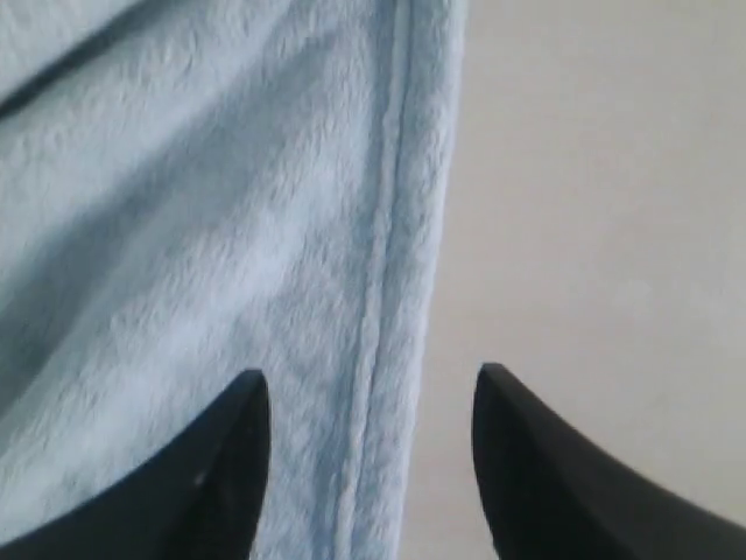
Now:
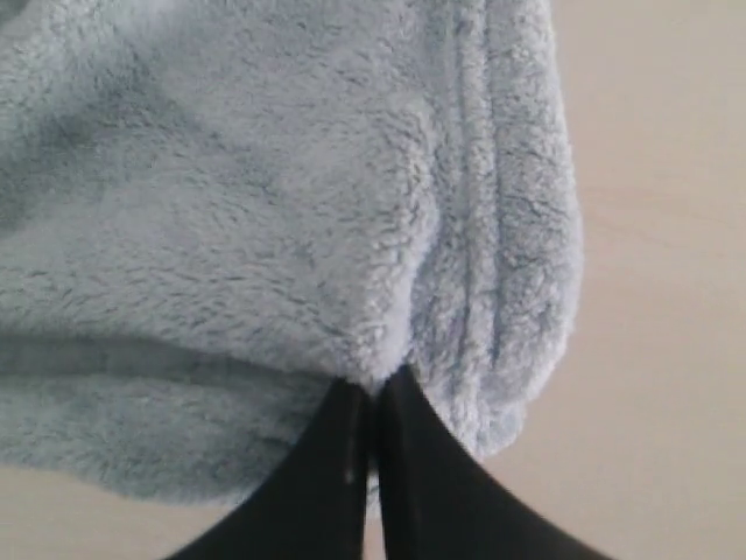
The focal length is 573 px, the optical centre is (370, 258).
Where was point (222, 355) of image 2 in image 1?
out of view
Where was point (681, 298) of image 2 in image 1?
out of view
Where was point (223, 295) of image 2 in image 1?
out of view
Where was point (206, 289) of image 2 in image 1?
out of view
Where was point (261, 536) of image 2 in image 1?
on the gripper
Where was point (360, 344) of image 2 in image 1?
out of view
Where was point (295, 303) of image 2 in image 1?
out of view
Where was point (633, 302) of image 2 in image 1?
out of view
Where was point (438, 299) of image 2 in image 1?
out of view
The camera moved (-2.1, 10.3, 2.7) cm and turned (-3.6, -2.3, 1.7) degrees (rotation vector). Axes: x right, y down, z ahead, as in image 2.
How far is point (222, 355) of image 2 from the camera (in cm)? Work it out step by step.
In image 1: out of view, so can't triangulate
Estimated depth ≈ 12.3 cm
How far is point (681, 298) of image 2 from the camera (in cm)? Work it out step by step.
In image 1: out of view, so can't triangulate
Estimated depth ≈ 20.1 cm
